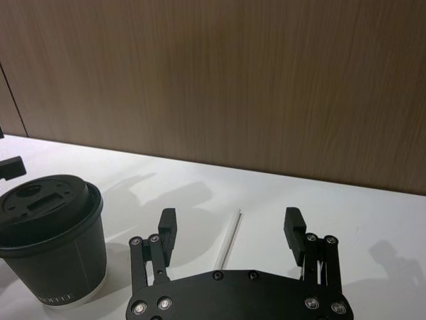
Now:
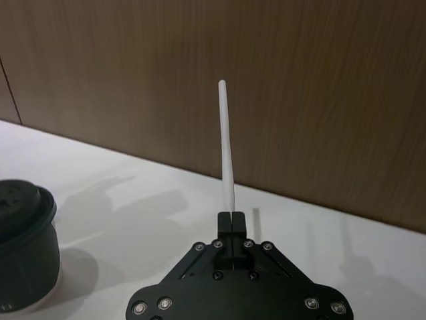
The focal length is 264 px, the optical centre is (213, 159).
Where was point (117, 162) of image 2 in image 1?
[133, 162]
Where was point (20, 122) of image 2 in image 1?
[26, 135]
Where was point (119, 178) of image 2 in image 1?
[138, 176]
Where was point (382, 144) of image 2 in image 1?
[392, 116]
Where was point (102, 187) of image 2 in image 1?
[124, 186]
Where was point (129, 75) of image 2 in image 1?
[140, 75]
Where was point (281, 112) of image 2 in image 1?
[293, 96]
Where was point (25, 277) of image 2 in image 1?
[82, 266]
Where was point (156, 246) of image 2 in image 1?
[191, 234]
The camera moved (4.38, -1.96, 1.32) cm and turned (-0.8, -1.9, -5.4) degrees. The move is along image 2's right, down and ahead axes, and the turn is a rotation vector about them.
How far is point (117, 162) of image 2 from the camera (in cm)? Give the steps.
Same point in image 1: (133, 162)
Lens distortion: small
Without the rotation = (133, 162) rotated by (0.8, 1.9, 5.4) degrees = (143, 151)
Disparity in x = 143 - 117 = 26 px
Pixels from centre = 143 - 213 = -70 px
Depth = (focal length * move right - pixels from centre * move ahead) / disparity = (264 * 4.38 - (-70) * 1.32) / 26 = (1156.32 - (-92.4)) / 26 = 1248.72 / 26 = 48.0 cm
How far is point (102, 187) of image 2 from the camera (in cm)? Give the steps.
Same point in image 1: (124, 186)
Lens distortion: small
Without the rotation = (124, 186) rotated by (0.8, 1.9, 5.4) degrees = (132, 174)
Disparity in x = 132 - 102 = 30 px
Pixels from centre = 132 - 213 = -81 px
Depth = (focal length * move right - pixels from centre * move ahead) / disparity = (264 * 4.38 - (-81) * 1.32) / 30 = (1156.32 - (-106.92)) / 30 = 1263.24 / 30 = 42.1 cm
